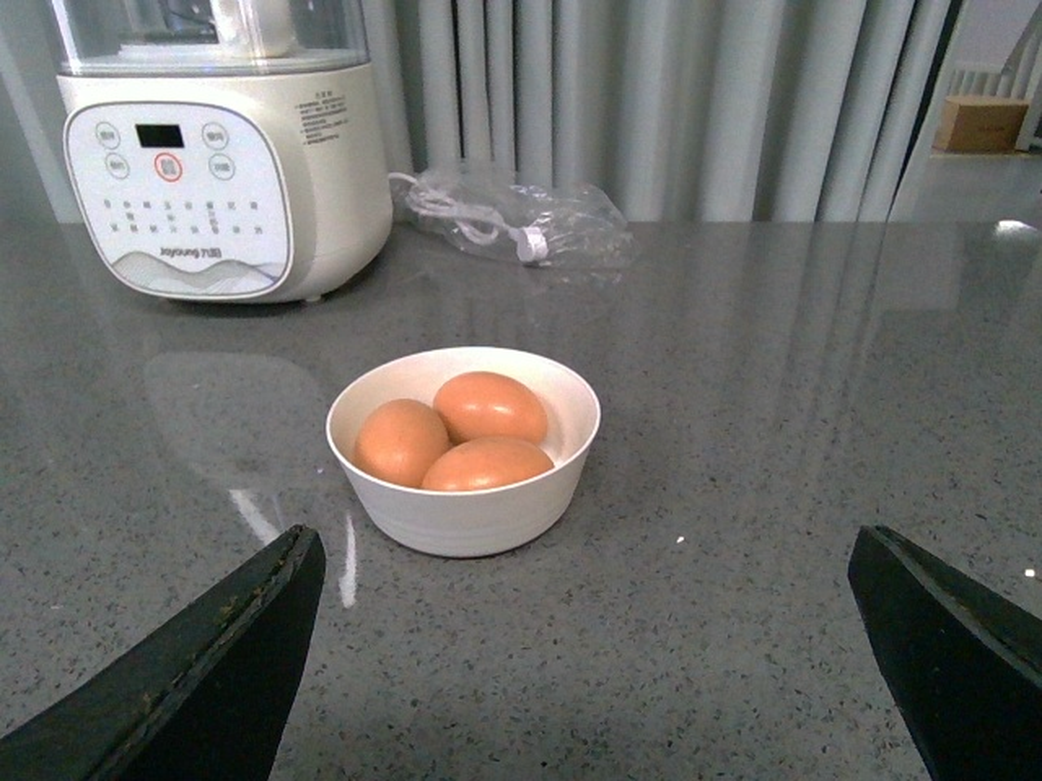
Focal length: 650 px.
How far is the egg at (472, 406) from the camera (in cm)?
31.6
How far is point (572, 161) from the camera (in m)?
0.680
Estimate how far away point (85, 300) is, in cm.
53.7
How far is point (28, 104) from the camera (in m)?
0.655
